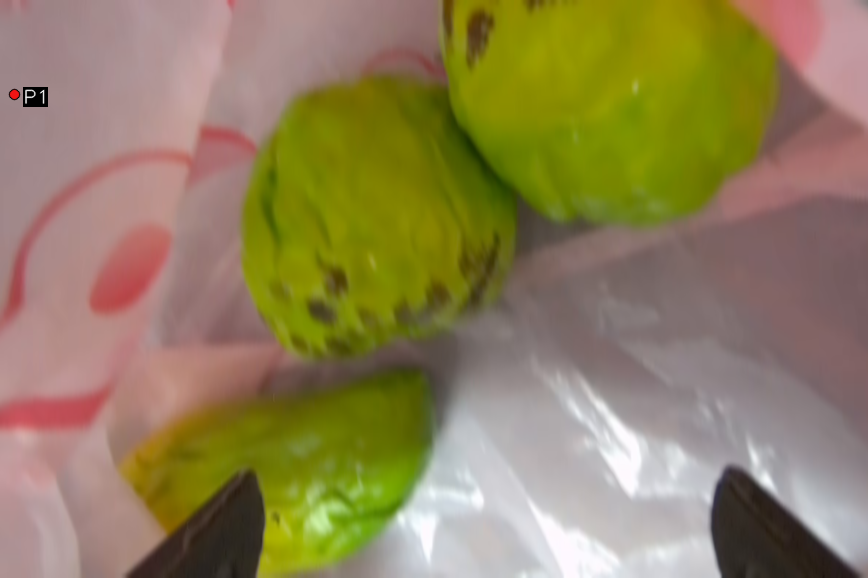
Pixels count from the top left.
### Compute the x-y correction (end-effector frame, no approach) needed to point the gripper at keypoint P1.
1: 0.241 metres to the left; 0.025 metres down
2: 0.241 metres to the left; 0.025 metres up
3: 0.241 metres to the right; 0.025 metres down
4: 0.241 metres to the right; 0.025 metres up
2

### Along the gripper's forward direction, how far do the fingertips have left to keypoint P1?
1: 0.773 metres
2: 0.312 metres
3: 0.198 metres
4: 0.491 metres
3

